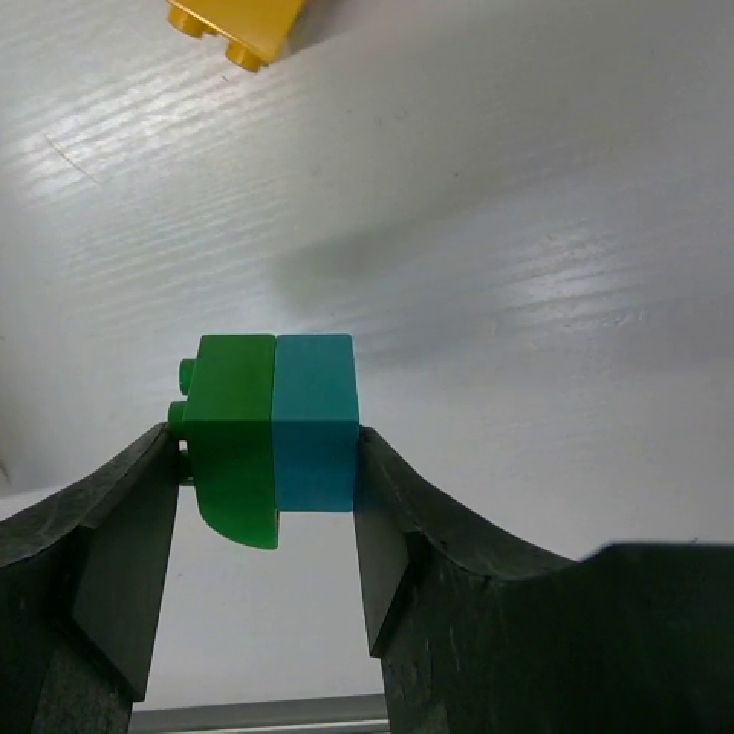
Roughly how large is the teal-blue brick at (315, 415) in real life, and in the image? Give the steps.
Physical size ≈ 4.2 cm
Edge pixels: (315, 335), (315, 511)
Size in pixels = 511 - 335 = 176 px
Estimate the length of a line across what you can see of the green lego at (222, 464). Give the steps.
Physical size ≈ 5.0 cm
Edge pixels: (222, 335), (223, 535)
Size in pixels = √((223 - 222)² + (535 - 335)²) = 200 px
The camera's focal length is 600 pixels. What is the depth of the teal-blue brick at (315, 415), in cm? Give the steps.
Distance from the camera = focal length × physical size / size in pixels = 600 × 4.2 / 176 = 14.3 cm
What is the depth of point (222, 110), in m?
0.178
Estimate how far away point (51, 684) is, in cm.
7.0
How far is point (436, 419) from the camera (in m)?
0.222
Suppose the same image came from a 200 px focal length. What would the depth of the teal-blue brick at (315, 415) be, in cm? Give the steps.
Distance from the camera = focal length × physical size / size in pixels = 200 × 4.2 / 176 = 4.8 cm
